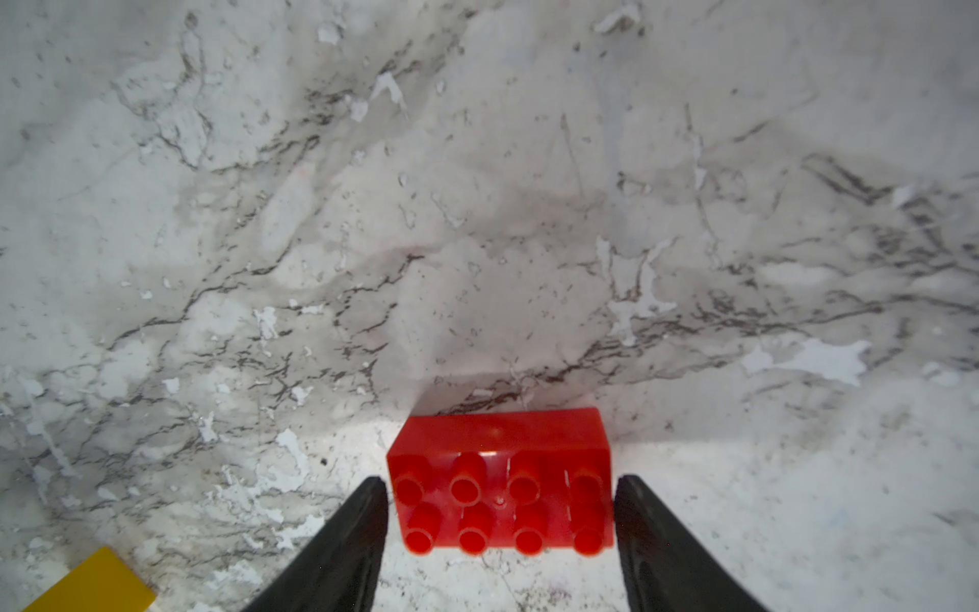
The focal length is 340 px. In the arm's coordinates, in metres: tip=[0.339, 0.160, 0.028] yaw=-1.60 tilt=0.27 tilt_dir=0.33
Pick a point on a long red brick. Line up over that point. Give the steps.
Long red brick: pixel (500, 465)
Where the gripper would land: (493, 498)
Gap right in the picture ≈ 0.002 m
Gap up in the picture ≈ 0.009 m
Picture right, in the arm's axes = (cos(yaw), sin(yaw)) = (cos(-1.60), sin(-1.60)) = (-0.029, -1.000)
Picture up, in the arm's axes = (-sin(yaw), cos(yaw)) = (1.000, -0.029)
Move = gap right × picture right + gap up × picture up = 0.002 × (-0.029, -1.000) + 0.009 × (1.000, -0.029) = (0.009, -0.002) m
Goal = tip + move = (0.339, 0.160) + (0.009, -0.002) = (0.348, 0.158) m
Distance to move = √(0.009² + (-0.002)²) = 0.009 m
Already lined up (within 0.02 m)? 0.009 < 0.02, so yes
